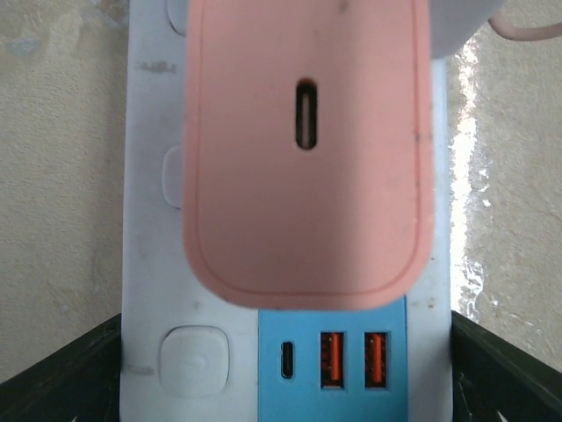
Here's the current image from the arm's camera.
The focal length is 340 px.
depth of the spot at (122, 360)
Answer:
Approximately 0.080 m.
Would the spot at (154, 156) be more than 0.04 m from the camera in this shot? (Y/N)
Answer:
Y.
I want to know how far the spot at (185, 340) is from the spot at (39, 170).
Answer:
Approximately 0.078 m.
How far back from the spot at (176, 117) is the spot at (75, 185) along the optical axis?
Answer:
Approximately 0.028 m.
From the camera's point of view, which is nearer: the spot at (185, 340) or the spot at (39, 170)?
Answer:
The spot at (185, 340).
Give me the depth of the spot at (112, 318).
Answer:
Approximately 0.084 m.
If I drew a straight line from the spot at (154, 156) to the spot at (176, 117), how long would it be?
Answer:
Approximately 0.011 m.
